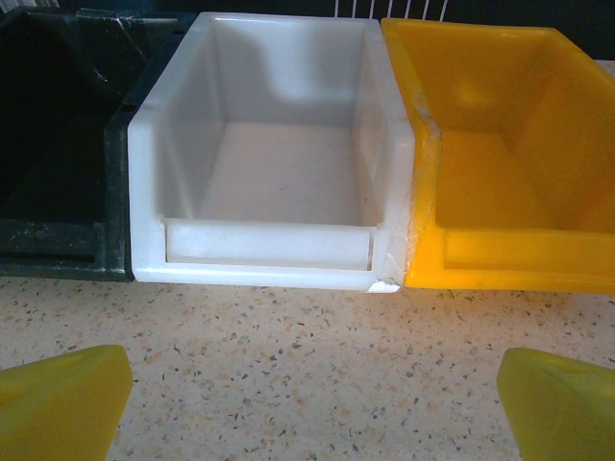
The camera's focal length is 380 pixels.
Left or right: which way does the white bin at column 272, row 139 travel to reach the black bin at column 80, row 69 in this shot?
=> left
Would you say the claw sits to the left of the yellow bin at column 511, row 108? Return a boolean.
=> true
Which way, up or down in the image, would the white bin at column 272, row 139 have to slide to end up at the black bin at column 80, row 69?
=> up
